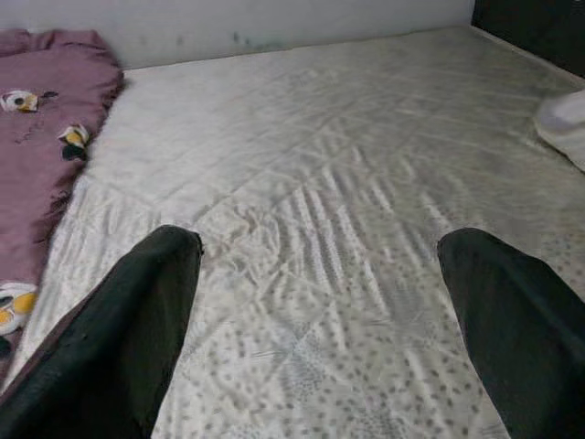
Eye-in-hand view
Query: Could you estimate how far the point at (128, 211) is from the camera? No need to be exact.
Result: Roughly 67 cm from the viewpoint.
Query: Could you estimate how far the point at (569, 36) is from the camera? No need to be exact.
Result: About 95 cm from the camera.
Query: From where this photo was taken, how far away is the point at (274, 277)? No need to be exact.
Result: The camera is 53 cm from the point at (274, 277).
